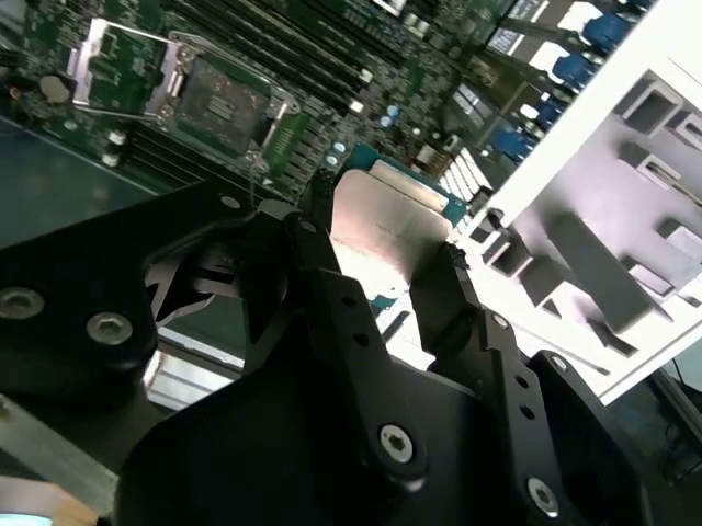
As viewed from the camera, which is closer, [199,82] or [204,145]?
[199,82]

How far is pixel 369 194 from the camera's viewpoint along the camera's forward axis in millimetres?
140

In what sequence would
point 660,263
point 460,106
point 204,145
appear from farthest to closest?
point 660,263, point 204,145, point 460,106

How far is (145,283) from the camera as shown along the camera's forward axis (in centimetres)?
8.0

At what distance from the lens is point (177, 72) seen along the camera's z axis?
31.2 cm

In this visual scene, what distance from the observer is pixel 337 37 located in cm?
30.3

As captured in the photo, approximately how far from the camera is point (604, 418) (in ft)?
0.313

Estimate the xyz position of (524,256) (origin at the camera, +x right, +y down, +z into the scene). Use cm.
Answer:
(15.0, -0.3, 37.1)

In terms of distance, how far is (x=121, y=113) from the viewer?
1.094ft

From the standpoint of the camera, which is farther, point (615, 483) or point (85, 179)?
point (85, 179)

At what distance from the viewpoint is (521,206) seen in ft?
0.679

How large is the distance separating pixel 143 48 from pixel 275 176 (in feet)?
0.429

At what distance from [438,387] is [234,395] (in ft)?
0.134

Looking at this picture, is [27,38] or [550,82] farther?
[27,38]

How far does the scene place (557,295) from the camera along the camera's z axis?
43.7cm

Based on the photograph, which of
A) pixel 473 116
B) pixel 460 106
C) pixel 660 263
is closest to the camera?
pixel 473 116

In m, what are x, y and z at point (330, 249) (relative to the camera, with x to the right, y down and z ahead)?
(-0.004, -0.003, 0.105)

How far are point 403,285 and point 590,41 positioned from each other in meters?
0.151

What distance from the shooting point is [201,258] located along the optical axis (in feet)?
0.325

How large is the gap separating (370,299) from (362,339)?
8.2cm

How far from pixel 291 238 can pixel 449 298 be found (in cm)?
5.7

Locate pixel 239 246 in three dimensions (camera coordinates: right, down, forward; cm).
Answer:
(-2.5, -0.3, 10.0)

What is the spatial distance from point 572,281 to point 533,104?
225 mm
